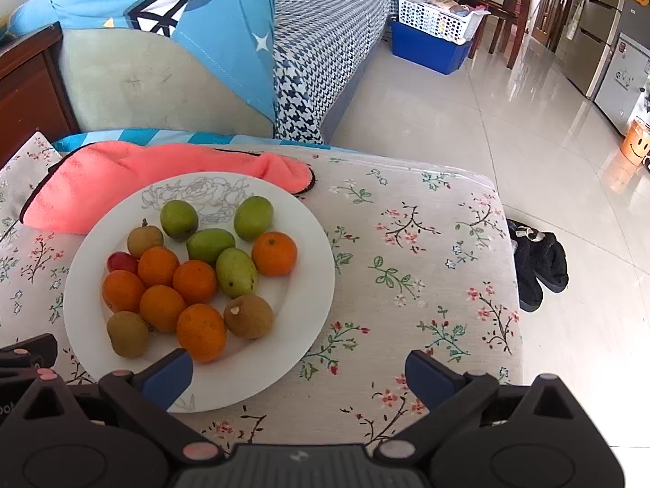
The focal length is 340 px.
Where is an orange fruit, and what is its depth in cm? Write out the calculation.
Location: (199, 327)
Endpoints: (183, 311), (221, 352)
Apparent span = sqrt((221 - 183)^2 + (352 - 311)^2) = 56 px
Actual span ≈ 3.3 cm
Depth = focal length * actual span / apparent span = 340 * 3.3 / 56 = 20.0 cm
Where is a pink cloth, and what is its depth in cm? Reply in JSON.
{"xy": [102, 173], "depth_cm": 27.6}
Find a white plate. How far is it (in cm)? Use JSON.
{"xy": [301, 297], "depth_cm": 22.2}
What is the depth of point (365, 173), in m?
0.318
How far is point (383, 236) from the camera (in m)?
0.271
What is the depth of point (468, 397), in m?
0.072
